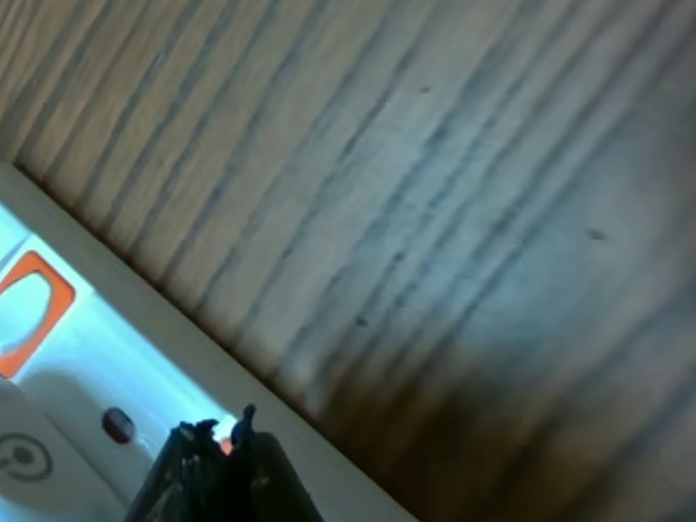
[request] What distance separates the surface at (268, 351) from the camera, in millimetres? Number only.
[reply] 133
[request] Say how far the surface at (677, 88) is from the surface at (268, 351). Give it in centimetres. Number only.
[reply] 8.0
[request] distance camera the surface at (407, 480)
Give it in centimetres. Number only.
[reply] 12.6
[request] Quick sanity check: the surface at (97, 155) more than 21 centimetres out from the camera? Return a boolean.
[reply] false
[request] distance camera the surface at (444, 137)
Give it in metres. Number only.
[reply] 0.120
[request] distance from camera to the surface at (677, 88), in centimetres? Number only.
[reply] 10.9
